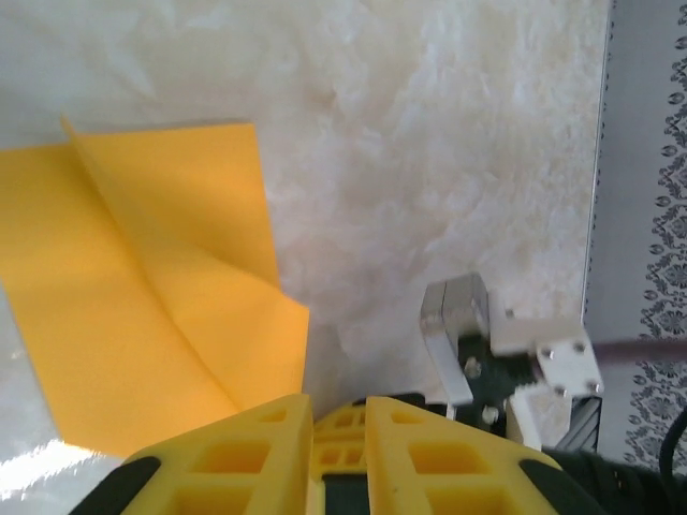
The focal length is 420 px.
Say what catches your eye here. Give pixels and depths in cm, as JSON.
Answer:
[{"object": "paper", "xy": [140, 290], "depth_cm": 15.0}]

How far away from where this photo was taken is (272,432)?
2.83 inches

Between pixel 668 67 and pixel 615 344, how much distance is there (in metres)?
0.346

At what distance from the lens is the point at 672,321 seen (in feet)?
1.696

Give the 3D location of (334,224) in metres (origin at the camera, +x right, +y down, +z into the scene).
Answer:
(-0.001, -0.018, 0.209)

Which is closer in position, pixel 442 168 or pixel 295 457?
pixel 295 457

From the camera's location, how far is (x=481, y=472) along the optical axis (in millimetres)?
64

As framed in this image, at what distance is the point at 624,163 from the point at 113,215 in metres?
0.588

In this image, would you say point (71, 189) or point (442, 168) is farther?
point (442, 168)

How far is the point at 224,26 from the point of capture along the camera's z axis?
15.7 centimetres

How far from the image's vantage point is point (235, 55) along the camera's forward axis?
0.530 ft

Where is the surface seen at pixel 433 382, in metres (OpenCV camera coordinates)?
(0.067, 0.084, 0.292)

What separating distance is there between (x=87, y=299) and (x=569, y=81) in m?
0.417

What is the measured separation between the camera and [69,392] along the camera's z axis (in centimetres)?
13.9

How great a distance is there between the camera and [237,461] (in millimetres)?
72

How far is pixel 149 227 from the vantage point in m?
0.148

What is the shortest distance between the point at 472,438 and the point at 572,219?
0.424m
